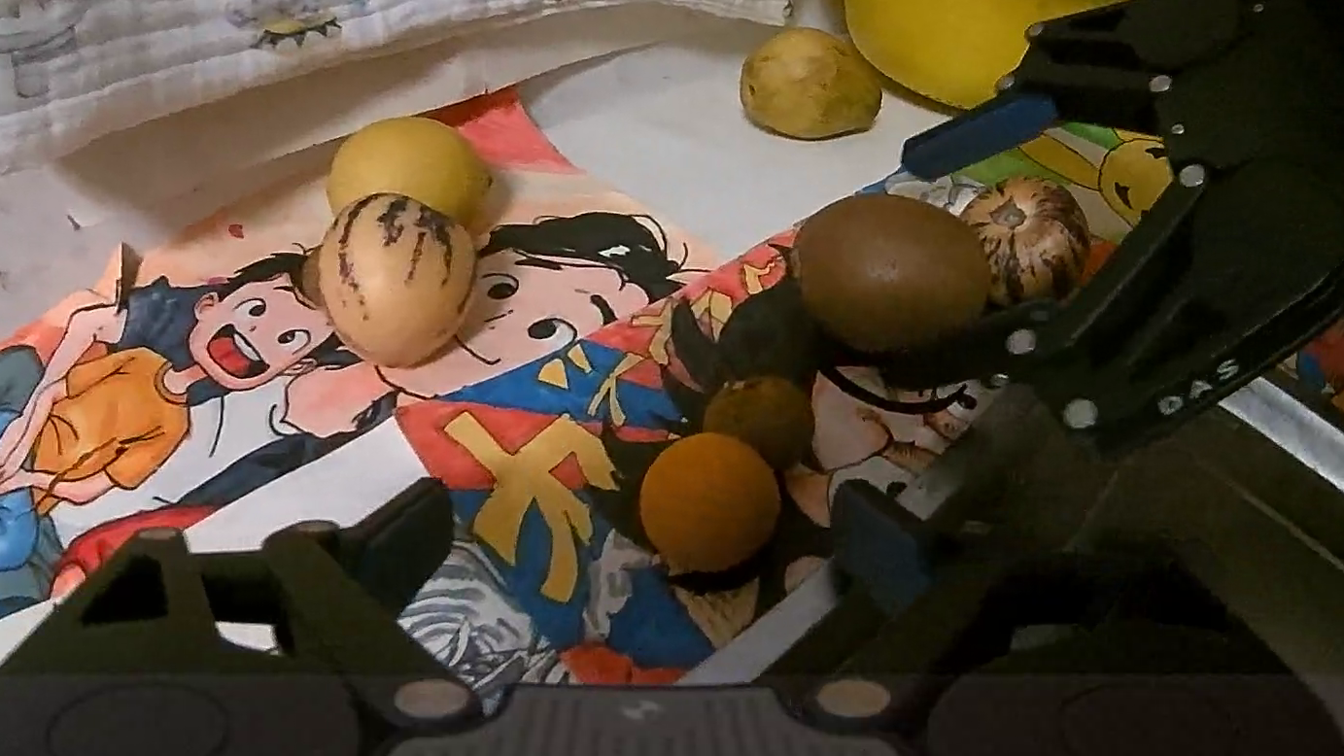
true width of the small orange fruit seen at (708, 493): 34mm
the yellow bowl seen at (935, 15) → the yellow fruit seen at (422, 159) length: 260mm
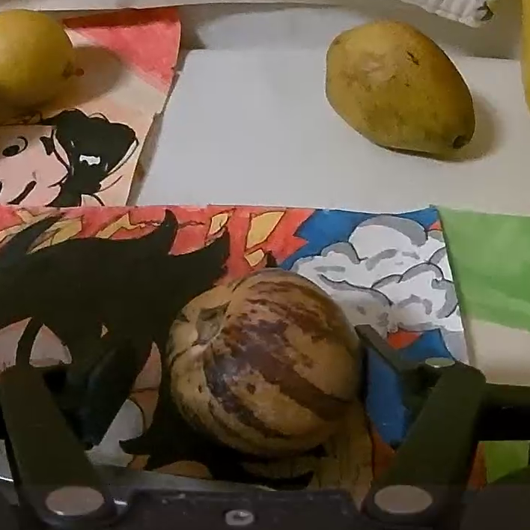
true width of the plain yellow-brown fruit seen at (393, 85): 71mm
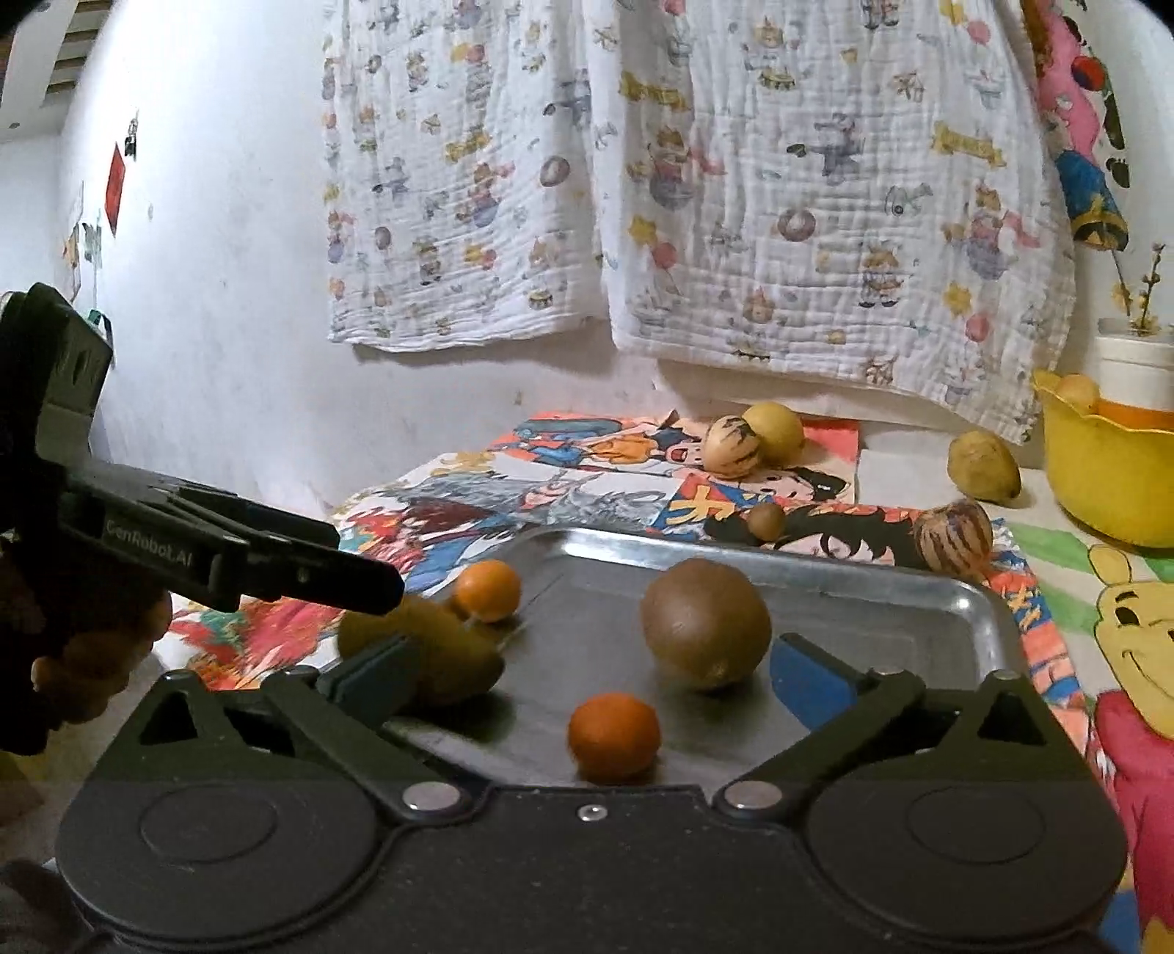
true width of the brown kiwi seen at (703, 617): 52mm
